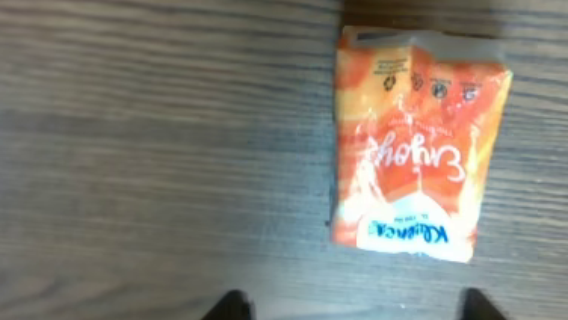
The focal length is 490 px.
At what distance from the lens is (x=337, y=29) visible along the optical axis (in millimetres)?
159

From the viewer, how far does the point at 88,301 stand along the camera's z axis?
0.261 meters

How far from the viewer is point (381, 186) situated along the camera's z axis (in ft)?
0.501

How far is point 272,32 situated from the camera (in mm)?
165

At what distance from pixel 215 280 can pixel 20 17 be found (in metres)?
0.133

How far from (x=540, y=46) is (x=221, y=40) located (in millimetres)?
106

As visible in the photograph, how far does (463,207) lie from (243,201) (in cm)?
9.3

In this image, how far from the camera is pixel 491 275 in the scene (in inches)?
8.02

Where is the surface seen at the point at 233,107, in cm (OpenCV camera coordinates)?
(-1.8, -1.9, 18.4)

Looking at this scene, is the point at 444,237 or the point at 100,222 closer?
the point at 444,237

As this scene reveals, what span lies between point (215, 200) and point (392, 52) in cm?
10.5

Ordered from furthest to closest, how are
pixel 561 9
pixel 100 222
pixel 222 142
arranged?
pixel 100 222, pixel 222 142, pixel 561 9

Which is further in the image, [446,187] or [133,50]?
[133,50]

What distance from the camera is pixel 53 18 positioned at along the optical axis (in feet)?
0.585

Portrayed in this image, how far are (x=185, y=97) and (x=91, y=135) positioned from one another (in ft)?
0.148

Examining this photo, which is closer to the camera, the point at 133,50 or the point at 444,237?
the point at 444,237

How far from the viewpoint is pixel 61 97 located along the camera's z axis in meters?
0.196

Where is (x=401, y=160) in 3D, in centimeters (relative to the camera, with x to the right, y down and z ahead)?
(3.6, 0.0, 14.7)

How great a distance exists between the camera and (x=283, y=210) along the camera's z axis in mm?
206

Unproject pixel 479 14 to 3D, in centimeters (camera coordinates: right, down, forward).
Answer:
(6.2, -4.6, 14.7)

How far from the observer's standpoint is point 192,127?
0.192 metres

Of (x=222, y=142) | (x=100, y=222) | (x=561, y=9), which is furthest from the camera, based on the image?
(x=100, y=222)

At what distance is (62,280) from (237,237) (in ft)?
0.321
